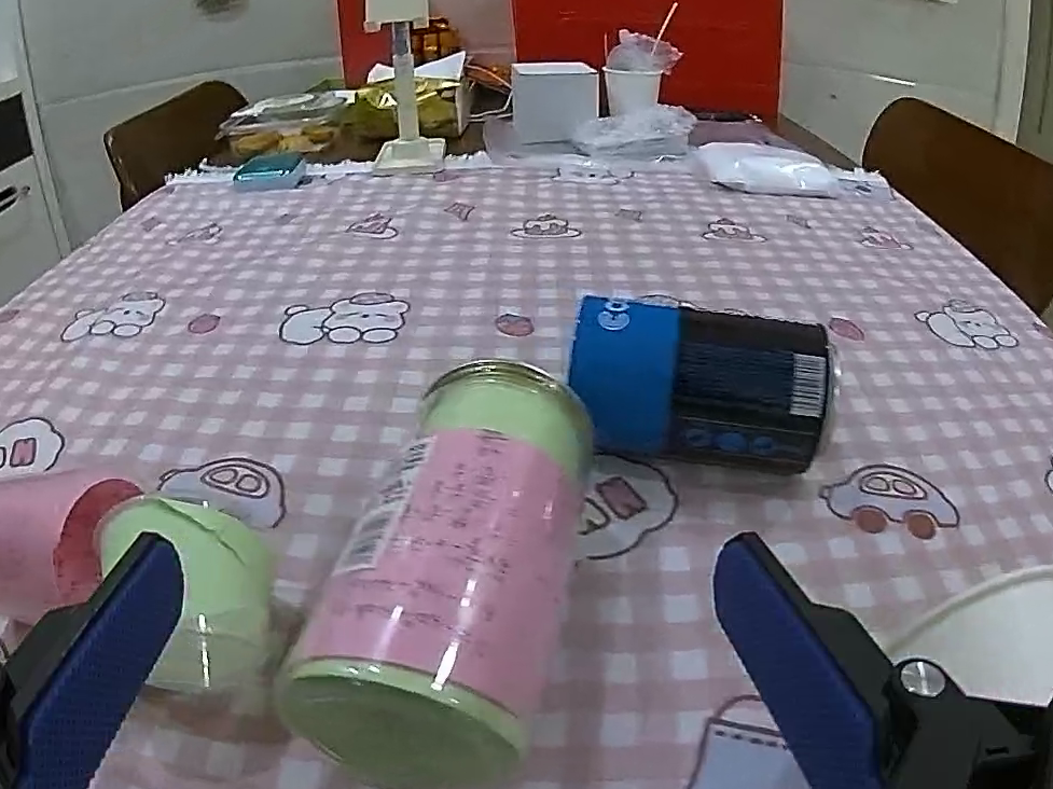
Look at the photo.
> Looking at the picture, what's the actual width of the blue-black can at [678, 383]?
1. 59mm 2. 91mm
1
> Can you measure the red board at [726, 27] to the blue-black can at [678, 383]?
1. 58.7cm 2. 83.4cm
2
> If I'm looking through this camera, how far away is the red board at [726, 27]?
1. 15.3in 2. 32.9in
2
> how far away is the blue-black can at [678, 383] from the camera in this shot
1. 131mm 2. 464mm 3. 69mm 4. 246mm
4
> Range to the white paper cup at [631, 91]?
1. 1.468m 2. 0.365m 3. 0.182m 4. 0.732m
4
